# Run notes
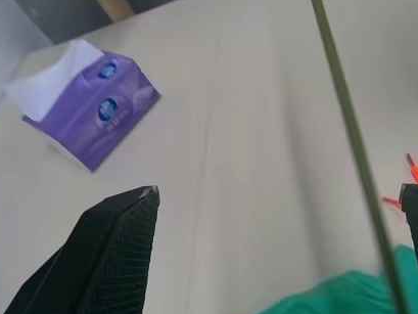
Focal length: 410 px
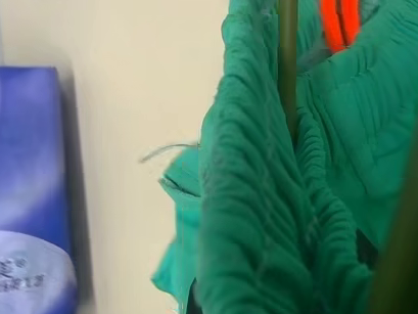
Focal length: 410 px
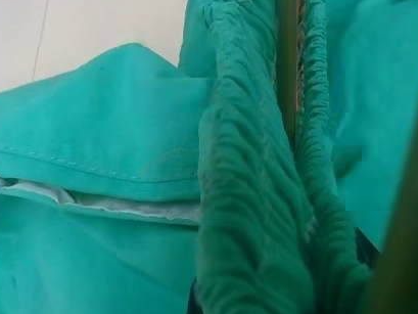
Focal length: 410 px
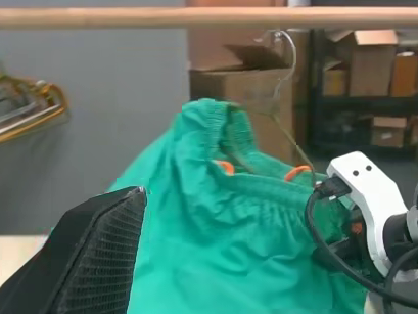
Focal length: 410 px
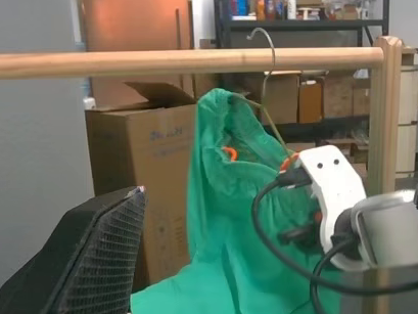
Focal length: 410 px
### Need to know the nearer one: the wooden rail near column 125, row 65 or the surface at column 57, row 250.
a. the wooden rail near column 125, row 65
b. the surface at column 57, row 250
b. the surface at column 57, row 250

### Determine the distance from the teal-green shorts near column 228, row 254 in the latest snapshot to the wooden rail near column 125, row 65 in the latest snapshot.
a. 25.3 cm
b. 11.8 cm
a. 25.3 cm

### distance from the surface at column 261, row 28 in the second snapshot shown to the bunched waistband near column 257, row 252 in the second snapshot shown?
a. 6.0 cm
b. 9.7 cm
a. 6.0 cm

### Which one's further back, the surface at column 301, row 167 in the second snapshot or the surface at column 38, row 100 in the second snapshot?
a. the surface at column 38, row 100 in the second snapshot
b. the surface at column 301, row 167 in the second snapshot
a. the surface at column 38, row 100 in the second snapshot

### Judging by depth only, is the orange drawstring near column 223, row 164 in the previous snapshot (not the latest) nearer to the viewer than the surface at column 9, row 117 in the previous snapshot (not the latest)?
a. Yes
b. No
a. Yes

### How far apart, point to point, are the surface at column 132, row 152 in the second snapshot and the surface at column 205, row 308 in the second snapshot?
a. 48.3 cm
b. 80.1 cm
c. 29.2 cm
c. 29.2 cm

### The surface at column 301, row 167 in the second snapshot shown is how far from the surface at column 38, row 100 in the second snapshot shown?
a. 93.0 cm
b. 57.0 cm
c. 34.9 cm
c. 34.9 cm

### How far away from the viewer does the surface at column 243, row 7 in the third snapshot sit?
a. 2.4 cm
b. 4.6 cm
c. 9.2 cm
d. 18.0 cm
c. 9.2 cm

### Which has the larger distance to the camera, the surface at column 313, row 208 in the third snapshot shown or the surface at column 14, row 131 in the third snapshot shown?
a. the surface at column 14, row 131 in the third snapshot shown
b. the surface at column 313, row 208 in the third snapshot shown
a. the surface at column 14, row 131 in the third snapshot shown

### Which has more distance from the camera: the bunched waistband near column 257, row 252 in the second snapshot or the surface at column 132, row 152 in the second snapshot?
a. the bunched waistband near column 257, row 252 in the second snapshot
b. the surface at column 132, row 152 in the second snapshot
b. the surface at column 132, row 152 in the second snapshot

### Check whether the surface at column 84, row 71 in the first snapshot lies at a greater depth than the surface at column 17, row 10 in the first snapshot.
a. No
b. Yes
a. No

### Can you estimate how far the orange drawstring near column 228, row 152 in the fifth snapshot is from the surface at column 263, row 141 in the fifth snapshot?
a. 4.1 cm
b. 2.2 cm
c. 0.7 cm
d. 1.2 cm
a. 4.1 cm

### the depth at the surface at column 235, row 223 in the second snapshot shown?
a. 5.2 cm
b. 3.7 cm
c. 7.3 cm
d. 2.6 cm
c. 7.3 cm

